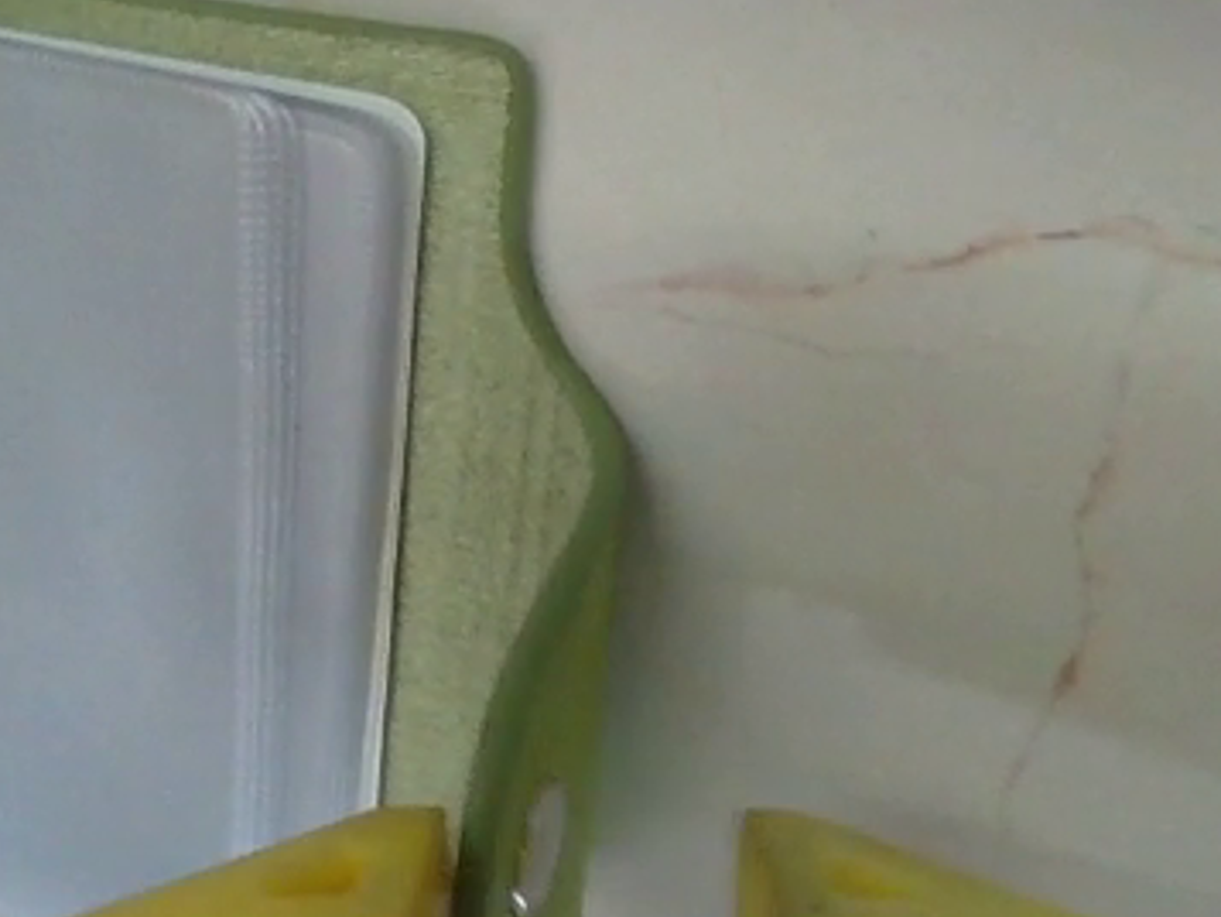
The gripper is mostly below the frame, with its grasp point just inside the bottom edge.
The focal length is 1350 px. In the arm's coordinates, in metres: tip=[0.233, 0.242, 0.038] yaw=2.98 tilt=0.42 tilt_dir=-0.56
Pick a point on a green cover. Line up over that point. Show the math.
Green cover: pixel (518, 453)
Spot straight below the gripper: (710, 690)
Error right in the picture ≈ -0.018 m
Error up in the picture ≈ 0.020 m
Picture right, in the arm's axes = (cos(yaw), sin(yaw)) = (cos(2.98), sin(2.98)) = (-0.987, 0.161)
Picture up, in the arm's axes = (-sin(yaw), cos(yaw)) = (-0.161, -0.987)
Move = error right × picture right + error up × picture up = -0.018 × (-0.987, 0.161) + 0.020 × (-0.161, -0.987) = (0.015, -0.023) m
Target = tip + move = (0.233, 0.242) + (0.015, -0.023) = (0.248, 0.219) m
Length of the move = √(0.015² + (-0.023)²) = 0.027 m
Already lined up (within 0.02 m)? 0.027 ≥ 0.02, so no
